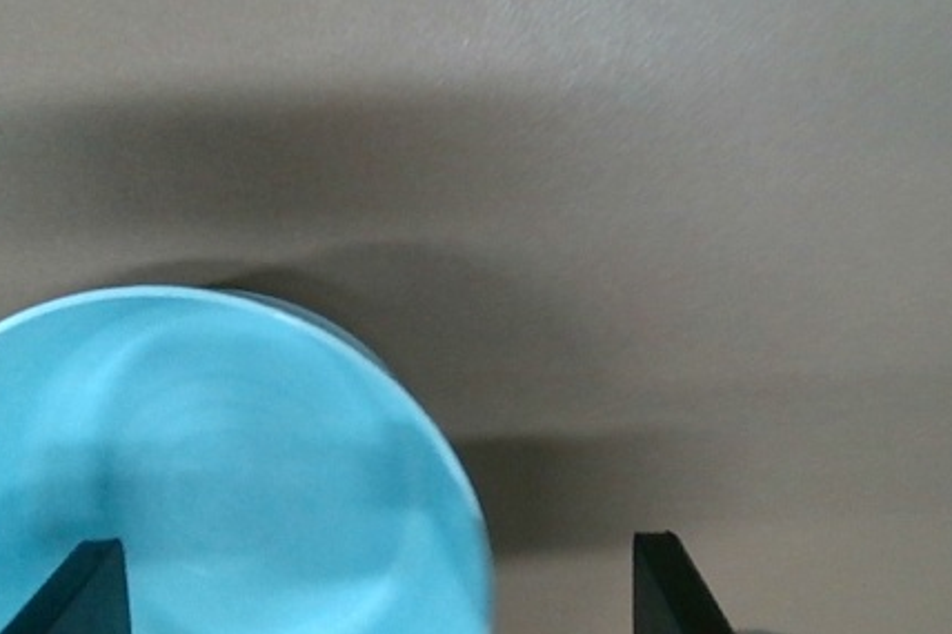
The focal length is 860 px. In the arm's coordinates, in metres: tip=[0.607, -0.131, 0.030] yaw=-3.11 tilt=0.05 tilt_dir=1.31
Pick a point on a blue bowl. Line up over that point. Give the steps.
Blue bowl: pixel (167, 537)
Where the gripper would land: (392, 486)
Gap right in the image ≈ -0.053 m
Gap up in the image ≈ -0.012 m
Image right, in the arm's axes = (cos(yaw), sin(yaw)) = (cos(-3.11), sin(-3.11)) = (-1.000, -0.032)
Image up, in the arm's axes = (-sin(yaw), cos(yaw)) = (0.032, -1.000)
Move = gap right × image right + gap up × image up = -0.053 × (-1.000, -0.032) + (-0.012) × (0.032, -1.000) = (0.053, 0.014) m
Goal = tip + move = (0.607, -0.131) + (0.053, 0.014) = (0.660, -0.117) m
Length of the move = √(0.053² + 0.014²) = 0.055 m
Lined up to begin with (within 0.02 m)? 0.055 ≥ 0.02, so no
